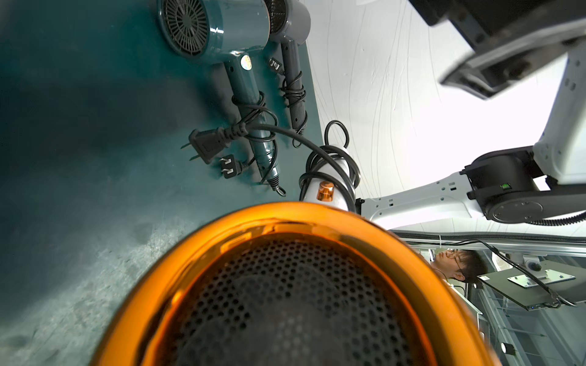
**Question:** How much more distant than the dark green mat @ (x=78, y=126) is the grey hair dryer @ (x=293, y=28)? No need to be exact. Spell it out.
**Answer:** nine inches

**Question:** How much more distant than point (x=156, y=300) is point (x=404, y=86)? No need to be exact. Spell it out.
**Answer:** twenty-two inches

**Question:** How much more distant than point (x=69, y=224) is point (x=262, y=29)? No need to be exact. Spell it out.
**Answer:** four inches

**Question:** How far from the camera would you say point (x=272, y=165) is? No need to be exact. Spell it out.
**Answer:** twelve inches

